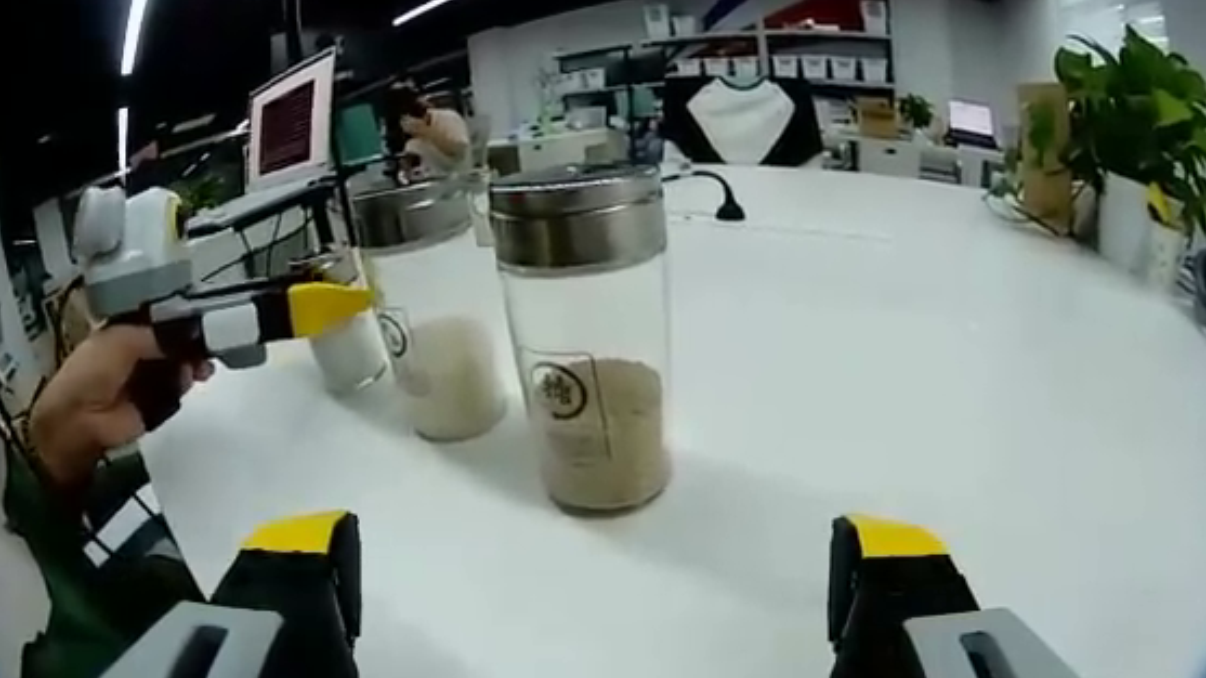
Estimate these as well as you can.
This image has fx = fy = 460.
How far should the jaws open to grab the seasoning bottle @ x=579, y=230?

About 4.9 cm.

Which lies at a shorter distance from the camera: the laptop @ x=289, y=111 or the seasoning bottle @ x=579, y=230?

The seasoning bottle.

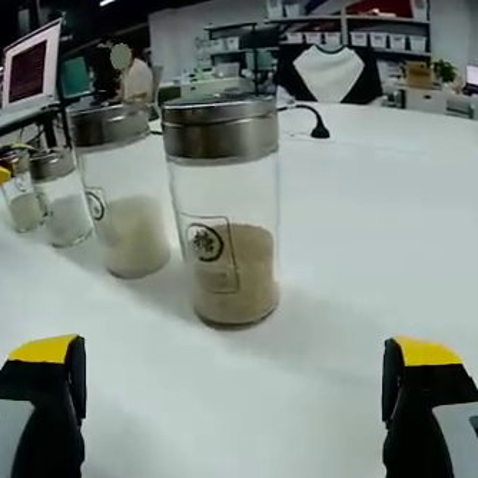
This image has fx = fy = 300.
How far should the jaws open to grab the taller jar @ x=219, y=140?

About 4.8 cm.

